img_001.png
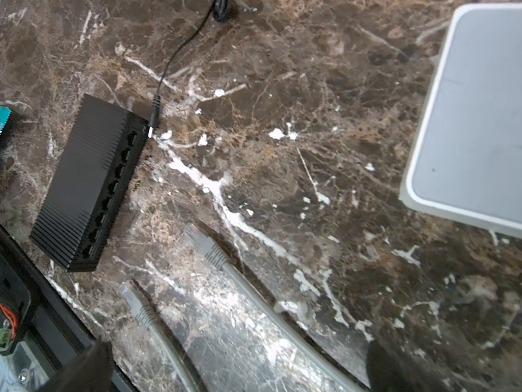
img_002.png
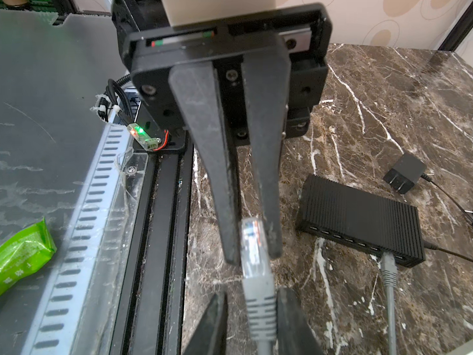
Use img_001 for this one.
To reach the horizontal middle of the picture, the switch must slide right.
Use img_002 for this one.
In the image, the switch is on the right.
